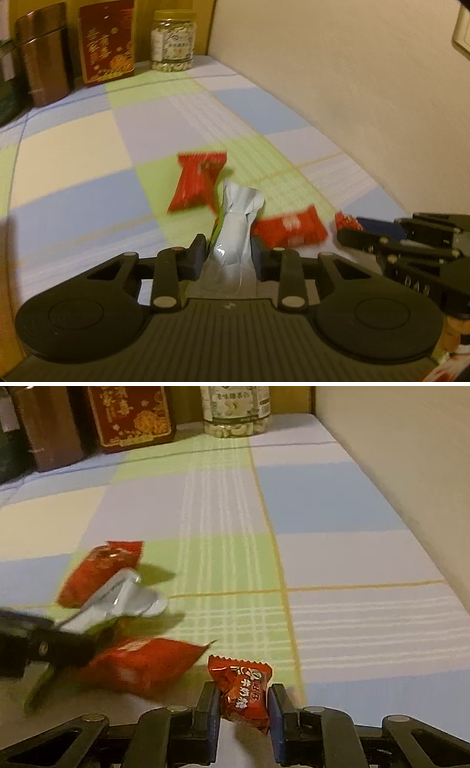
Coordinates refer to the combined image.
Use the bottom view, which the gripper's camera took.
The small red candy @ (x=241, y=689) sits 138 millimeters from the camera.
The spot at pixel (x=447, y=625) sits 217 millimeters from the camera.
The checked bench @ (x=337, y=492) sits 370 millimeters from the camera.
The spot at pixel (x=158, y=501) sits 389 millimeters from the camera.
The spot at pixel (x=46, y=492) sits 463 millimeters from the camera.
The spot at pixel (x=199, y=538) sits 323 millimeters from the camera.
